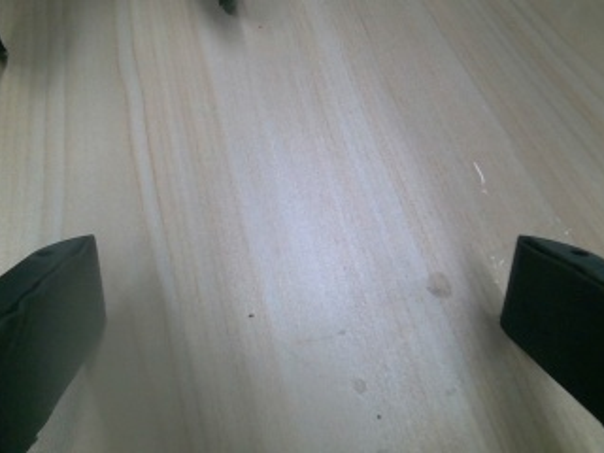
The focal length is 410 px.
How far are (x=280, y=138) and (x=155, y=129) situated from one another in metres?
0.037

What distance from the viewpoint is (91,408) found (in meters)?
0.084

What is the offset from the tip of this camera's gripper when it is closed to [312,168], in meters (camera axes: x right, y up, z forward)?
(0.004, 0.022, 0.003)

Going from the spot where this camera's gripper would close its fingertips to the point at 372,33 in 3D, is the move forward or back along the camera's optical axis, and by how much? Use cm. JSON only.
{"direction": "forward", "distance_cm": 3.0}

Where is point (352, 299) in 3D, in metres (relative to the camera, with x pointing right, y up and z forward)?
(0.012, -0.017, 0.100)

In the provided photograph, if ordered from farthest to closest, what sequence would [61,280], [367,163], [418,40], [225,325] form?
1. [418,40]
2. [367,163]
3. [225,325]
4. [61,280]

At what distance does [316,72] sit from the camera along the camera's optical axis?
5.22 inches

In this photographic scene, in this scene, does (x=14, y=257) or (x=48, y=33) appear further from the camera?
(x=48, y=33)

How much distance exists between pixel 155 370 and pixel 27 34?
0.407 ft

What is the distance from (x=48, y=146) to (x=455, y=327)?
0.119 m

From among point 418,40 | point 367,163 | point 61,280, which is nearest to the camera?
point 61,280

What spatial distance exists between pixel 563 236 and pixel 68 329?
4.62 inches

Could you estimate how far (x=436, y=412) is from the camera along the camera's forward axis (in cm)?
9.0

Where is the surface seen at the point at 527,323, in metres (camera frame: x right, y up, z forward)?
(0.043, -0.019, 0.082)

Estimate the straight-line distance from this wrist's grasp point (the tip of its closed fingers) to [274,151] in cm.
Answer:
2.9

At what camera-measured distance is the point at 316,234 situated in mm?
107

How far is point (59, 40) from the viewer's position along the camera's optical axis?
132 millimetres

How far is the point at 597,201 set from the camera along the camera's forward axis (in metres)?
0.118

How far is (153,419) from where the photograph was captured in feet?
0.275

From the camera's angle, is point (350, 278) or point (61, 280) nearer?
point (61, 280)

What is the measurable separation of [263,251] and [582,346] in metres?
0.065

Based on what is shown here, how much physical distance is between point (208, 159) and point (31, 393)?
74mm

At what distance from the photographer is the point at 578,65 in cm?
14.2

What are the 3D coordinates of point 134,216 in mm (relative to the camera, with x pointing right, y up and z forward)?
(-44, 3, 105)

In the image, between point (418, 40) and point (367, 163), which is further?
point (418, 40)

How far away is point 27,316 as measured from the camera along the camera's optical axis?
5.4cm

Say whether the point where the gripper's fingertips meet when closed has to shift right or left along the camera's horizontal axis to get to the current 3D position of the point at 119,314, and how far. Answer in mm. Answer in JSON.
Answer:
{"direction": "left", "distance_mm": 42}
